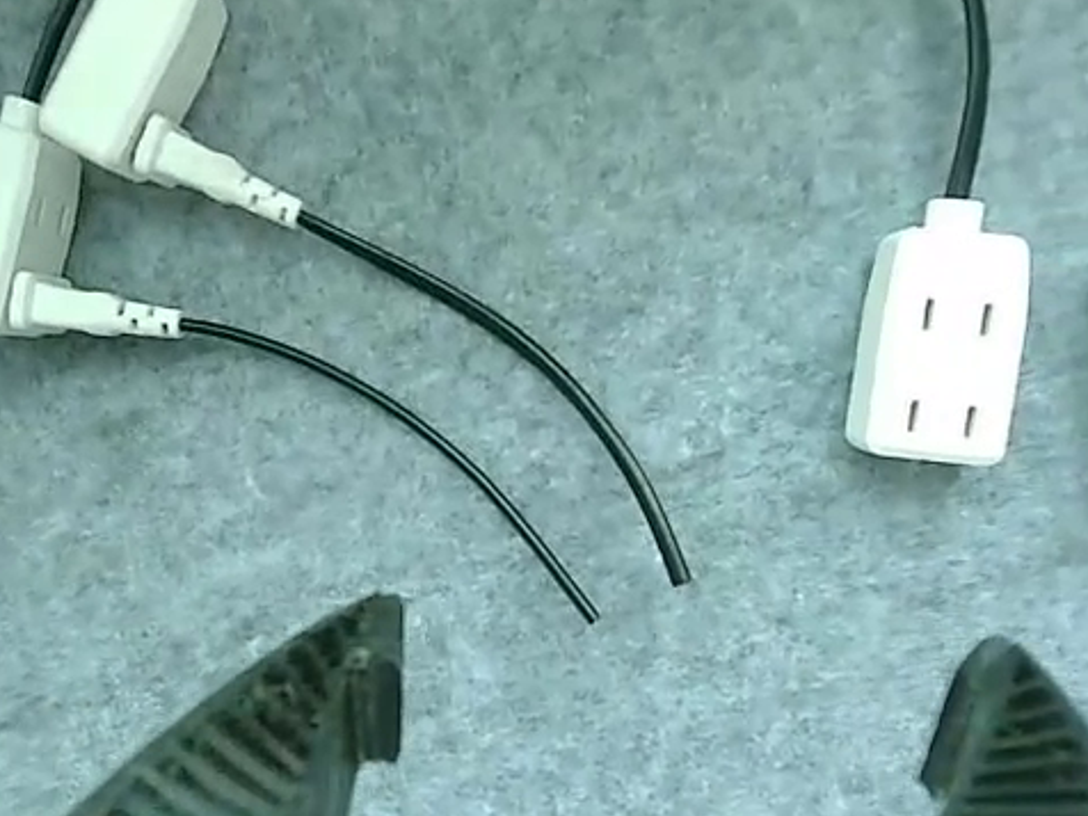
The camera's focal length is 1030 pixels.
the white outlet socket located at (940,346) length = 6 cm.
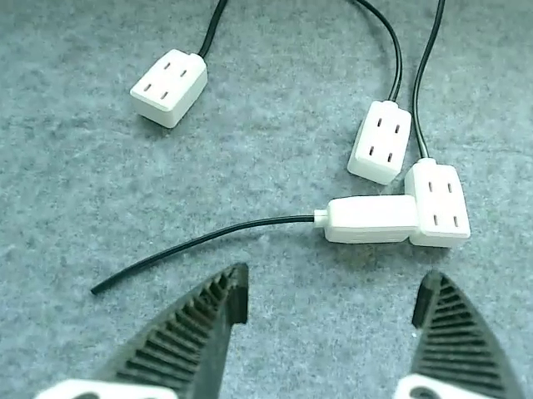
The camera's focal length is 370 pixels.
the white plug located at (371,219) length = 6 cm.
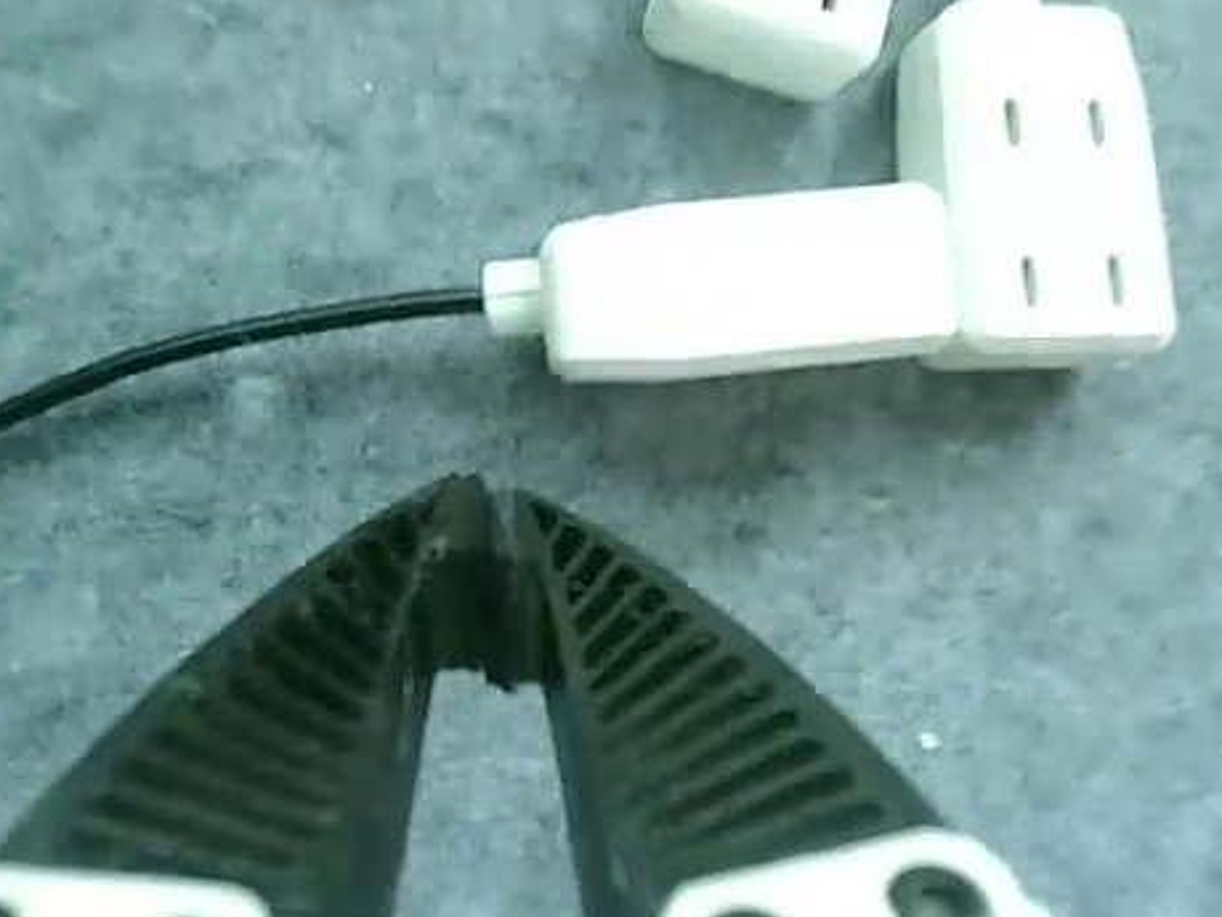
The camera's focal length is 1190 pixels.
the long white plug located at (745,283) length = 6 cm.
